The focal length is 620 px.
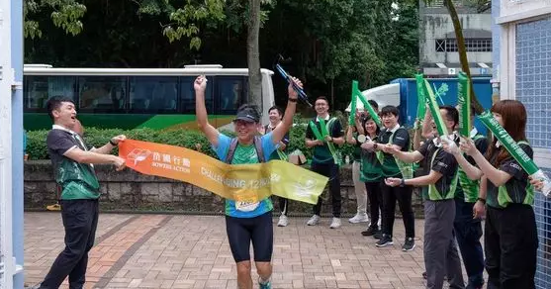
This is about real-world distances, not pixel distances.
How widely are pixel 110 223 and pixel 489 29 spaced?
26.9m

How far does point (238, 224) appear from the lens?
492 centimetres

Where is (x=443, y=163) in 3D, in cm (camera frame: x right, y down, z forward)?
(138, 16, 514)

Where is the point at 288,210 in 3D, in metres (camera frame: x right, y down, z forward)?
(0.21, 1.08, 10.20)

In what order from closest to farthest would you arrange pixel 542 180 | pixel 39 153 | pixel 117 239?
pixel 542 180
pixel 117 239
pixel 39 153

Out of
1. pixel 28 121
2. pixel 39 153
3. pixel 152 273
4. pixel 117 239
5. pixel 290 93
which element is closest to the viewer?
pixel 290 93

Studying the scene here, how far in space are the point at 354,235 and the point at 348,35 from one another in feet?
61.9

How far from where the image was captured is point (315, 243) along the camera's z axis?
8101 millimetres

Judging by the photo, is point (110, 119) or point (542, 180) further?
point (110, 119)

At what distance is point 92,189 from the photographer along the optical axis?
5.17 meters

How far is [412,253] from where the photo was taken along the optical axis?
7.56 metres

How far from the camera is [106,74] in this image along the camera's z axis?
1758 centimetres

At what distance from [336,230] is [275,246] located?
56.1 inches

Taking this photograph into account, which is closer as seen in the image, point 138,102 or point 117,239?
point 117,239

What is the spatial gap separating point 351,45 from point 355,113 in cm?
1975

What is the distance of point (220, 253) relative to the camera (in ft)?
24.6

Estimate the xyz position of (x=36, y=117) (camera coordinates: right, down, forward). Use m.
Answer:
(-6.80, -0.77, 17.49)

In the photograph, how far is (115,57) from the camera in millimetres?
24208

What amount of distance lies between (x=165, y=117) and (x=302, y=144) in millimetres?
7482

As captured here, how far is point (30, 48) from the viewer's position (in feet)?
76.0

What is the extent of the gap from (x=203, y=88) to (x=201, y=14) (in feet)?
20.7

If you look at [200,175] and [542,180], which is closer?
[542,180]

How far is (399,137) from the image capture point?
738cm
